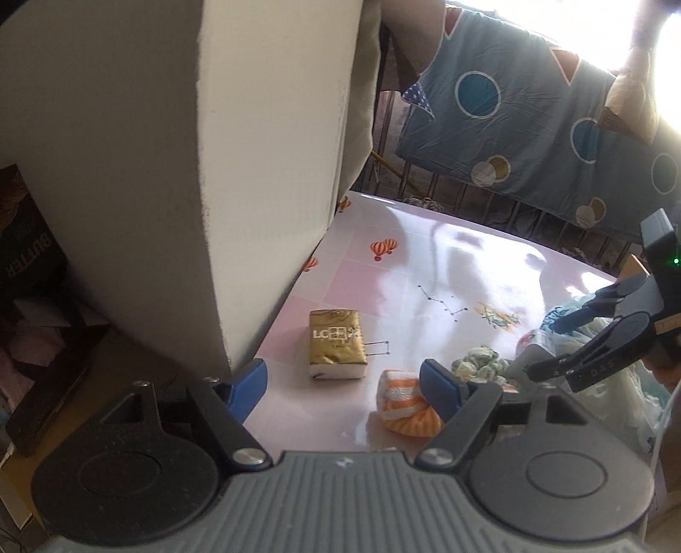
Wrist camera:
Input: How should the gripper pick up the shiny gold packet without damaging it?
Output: Close the jaws gently on its sides so the wrapper isn't crushed or torn.
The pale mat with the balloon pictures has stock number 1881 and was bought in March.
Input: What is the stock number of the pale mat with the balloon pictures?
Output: Its stock number is 1881.
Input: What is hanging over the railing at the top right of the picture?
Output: It is a blue-grey cloth patterned with circles and triangles.
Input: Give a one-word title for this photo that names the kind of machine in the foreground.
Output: Gripper
Input: Identify whichever of the blue spotted blanket at column 532, row 115 and the point at column 87, row 245 lies farther from the camera.
Output: blue spotted blanket at column 532, row 115
Input: How far away from the viewer does the point at column 333, row 398 sit? Report lengths in centimetres. Just the number.
Output: 28.8
Input: Tell me the distance between the point at column 389, row 305 and the point at column 333, row 398. Report lengths in centimetres. Just the number.
Output: 15.4
Input: Calculate the distance from the blue spotted blanket at column 532, row 115 to the point at column 457, row 366. Report lengths in centimetres. Just the number.
Output: 134.4
